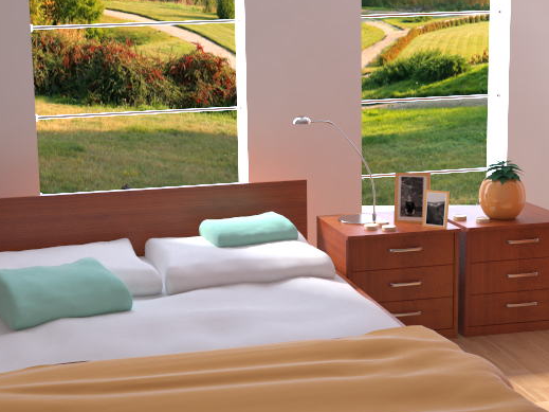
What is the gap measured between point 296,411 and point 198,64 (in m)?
4.07

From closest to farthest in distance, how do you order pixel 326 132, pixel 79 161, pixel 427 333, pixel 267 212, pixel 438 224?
pixel 427 333 → pixel 438 224 → pixel 267 212 → pixel 326 132 → pixel 79 161

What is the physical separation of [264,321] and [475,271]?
1079mm

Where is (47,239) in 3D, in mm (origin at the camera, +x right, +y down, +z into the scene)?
(-896, 135, 3639)

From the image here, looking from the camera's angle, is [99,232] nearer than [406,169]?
Yes

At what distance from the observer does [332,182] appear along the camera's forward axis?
164 inches

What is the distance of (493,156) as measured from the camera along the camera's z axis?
176 inches

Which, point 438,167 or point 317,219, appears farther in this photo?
point 438,167

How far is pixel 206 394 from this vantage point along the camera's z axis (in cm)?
225

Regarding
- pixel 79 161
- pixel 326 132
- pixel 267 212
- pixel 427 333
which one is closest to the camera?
pixel 427 333

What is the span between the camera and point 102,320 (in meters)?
2.86

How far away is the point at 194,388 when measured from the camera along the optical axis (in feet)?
7.60

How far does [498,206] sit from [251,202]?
0.95 m

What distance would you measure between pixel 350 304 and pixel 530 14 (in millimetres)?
1904

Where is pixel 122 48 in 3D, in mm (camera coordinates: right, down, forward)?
(-965, -1001, 5865)

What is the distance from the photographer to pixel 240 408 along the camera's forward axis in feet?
7.25

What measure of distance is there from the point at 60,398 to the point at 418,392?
0.85 metres

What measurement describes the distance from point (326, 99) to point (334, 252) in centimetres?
79

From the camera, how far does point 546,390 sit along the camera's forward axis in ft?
10.4

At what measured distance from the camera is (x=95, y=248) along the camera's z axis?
11.4 ft

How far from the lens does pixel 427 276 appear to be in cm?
359

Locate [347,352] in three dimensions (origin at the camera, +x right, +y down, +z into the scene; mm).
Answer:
(190, 385, 2530)

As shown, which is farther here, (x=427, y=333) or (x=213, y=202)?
(x=213, y=202)
